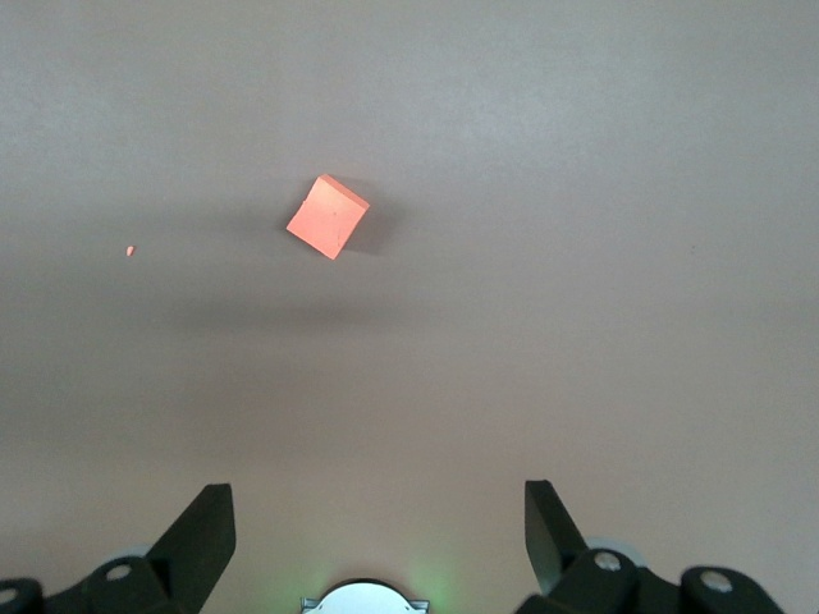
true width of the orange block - 0.058 m
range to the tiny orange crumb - 0.576 m
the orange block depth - 0.507 m
